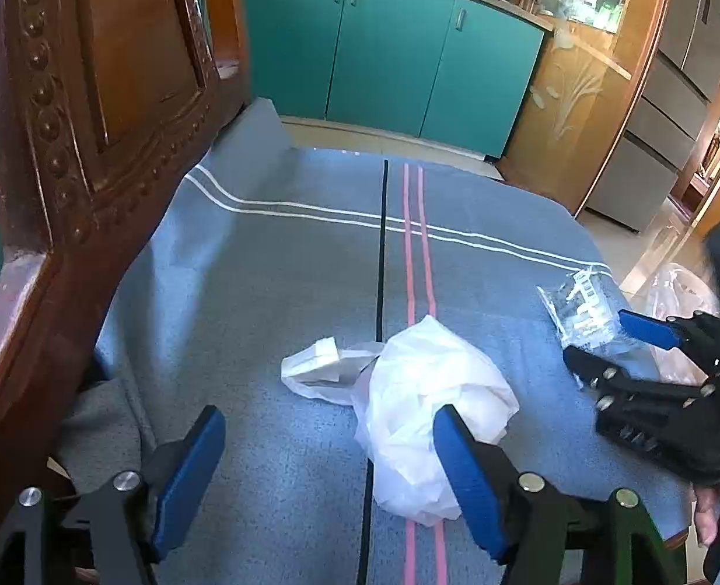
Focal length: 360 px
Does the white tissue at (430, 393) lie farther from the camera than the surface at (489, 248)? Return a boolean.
false

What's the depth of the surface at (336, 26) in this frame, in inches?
Estimated at 44.0 in.

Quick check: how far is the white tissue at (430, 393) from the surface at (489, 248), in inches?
It's about 8.3 in.

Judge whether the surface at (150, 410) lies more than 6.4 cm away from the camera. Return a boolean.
true

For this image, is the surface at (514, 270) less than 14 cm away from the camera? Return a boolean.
false

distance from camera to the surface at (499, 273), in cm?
27.2 cm.

